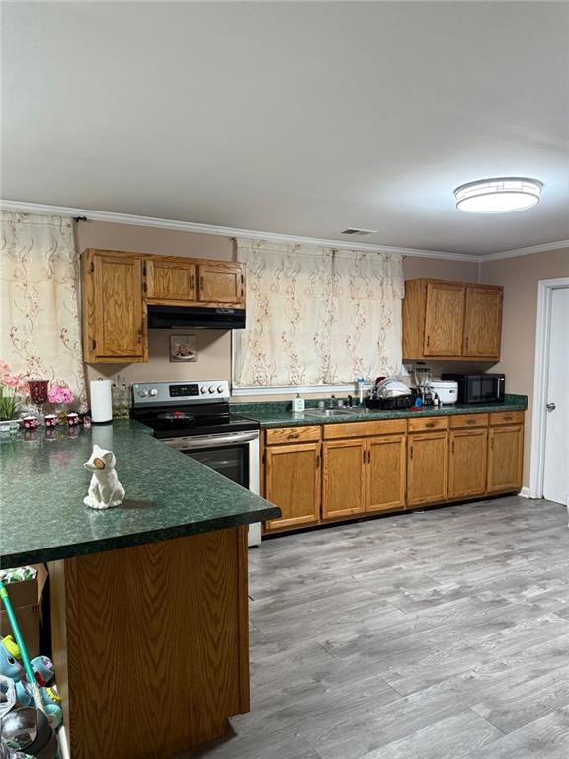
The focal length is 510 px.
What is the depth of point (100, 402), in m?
3.518
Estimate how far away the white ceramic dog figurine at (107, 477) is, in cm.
171.8
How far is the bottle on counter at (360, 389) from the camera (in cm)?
487.1
